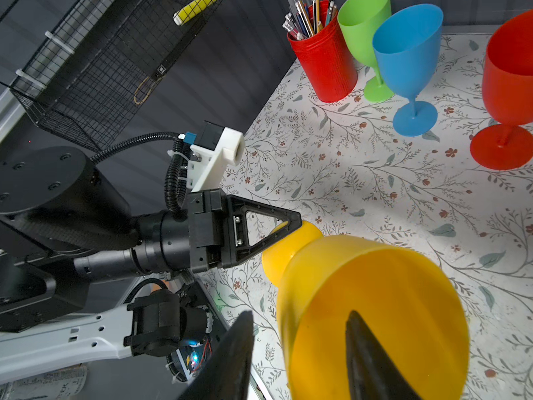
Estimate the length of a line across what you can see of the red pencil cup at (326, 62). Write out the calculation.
True size ≈ 14.4 cm
Edge pixels: (315, 34), (341, 99)
Apparent size = √((341 - 315)² + (99 - 34)²) = 70 px
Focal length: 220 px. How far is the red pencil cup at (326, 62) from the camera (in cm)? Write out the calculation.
Distance from the camera = focal length × true size / apparent size = 220 × 14.4 / 70 = 45.3 cm
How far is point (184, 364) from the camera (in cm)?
44.5
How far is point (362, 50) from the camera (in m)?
0.383
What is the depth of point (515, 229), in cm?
29.2
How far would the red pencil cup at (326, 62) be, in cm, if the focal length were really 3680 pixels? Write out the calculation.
Distance from the camera = focal length × true size / apparent size = 3680 × 14.4 / 70 = 757.0 cm
